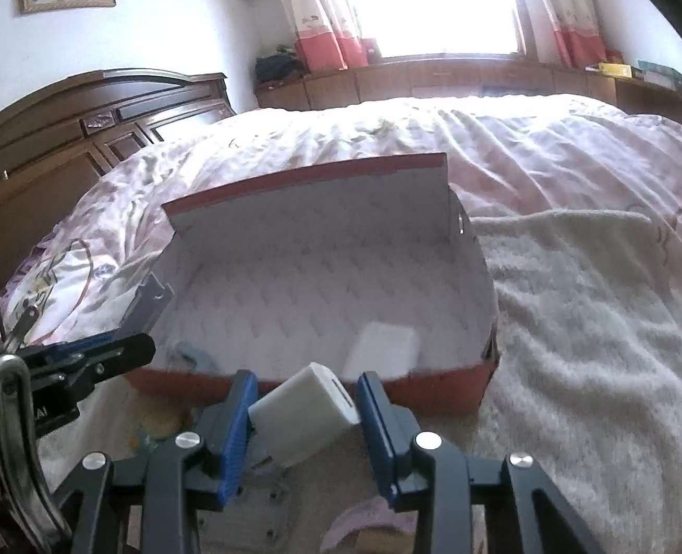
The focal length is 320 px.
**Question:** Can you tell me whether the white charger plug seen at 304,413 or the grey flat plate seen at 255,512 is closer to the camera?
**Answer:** the white charger plug

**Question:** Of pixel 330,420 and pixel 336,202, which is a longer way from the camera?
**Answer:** pixel 336,202

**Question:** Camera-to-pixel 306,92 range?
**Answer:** ~2.127 m

